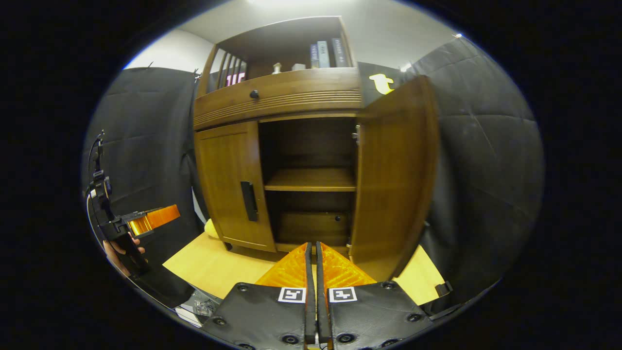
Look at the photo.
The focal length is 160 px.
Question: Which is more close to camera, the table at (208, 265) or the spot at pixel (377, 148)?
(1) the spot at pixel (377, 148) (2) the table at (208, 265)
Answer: (1)

